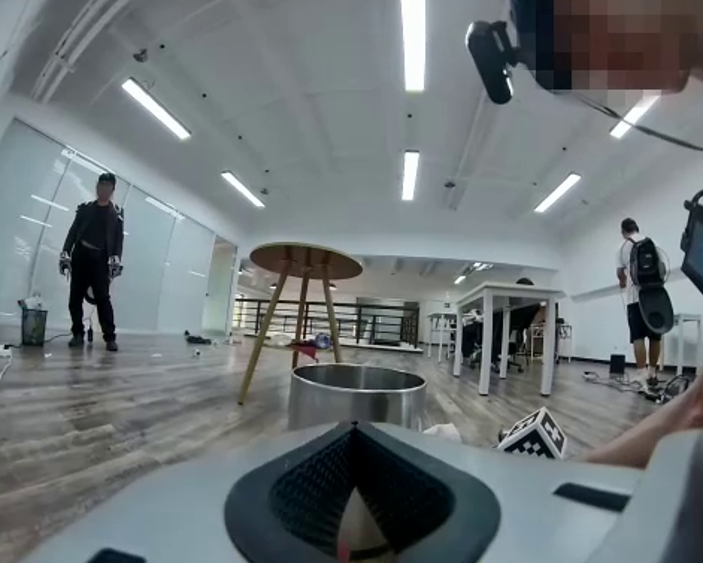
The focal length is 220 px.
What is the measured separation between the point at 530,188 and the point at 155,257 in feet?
23.835

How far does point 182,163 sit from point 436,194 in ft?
17.353

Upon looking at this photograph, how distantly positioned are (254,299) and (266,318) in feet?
16.263

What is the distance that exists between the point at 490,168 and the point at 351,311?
4.258m

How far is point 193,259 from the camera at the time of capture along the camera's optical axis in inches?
166.72

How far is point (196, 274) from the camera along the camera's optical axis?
14.220 ft

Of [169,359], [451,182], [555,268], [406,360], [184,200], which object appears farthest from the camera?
[555,268]

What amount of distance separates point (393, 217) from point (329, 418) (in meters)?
5.403

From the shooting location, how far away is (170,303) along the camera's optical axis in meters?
3.655

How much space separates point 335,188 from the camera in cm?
526.1

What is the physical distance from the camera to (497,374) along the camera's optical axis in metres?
2.109

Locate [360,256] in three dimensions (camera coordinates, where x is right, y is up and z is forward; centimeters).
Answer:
(20.8, 59.8, 529.9)

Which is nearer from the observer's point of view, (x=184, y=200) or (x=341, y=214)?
(x=184, y=200)

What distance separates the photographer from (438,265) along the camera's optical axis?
566.6 centimetres

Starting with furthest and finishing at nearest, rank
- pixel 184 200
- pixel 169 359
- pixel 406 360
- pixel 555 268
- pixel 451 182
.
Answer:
pixel 555 268 > pixel 184 200 > pixel 451 182 > pixel 406 360 > pixel 169 359

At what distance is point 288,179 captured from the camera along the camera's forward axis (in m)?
5.043

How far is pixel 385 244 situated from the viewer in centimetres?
518.7

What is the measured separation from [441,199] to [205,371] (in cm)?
548.4

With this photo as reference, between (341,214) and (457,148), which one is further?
(341,214)

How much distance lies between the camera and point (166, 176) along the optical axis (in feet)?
10.994

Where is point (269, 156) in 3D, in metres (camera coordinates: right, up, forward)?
(-1.645, 2.598, 4.282)

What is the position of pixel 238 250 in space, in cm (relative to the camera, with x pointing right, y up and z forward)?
(-298.4, 88.9, 565.8)

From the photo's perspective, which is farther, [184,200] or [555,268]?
[555,268]
